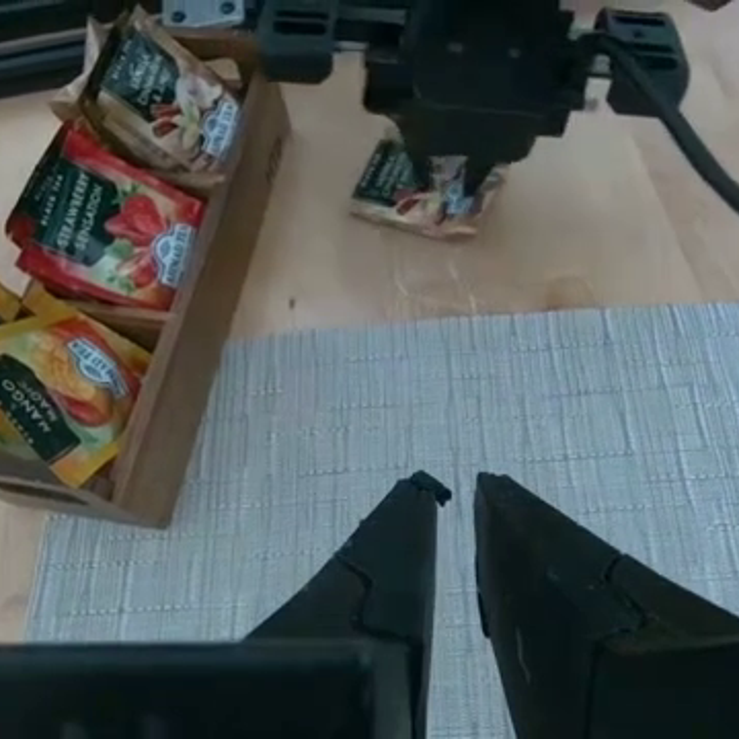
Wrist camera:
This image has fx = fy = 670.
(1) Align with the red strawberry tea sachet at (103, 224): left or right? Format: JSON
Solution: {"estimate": "left"}
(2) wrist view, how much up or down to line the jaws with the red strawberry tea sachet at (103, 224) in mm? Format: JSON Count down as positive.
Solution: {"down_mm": -19}
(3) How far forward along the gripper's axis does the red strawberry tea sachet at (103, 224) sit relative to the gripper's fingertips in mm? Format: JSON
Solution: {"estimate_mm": 193}
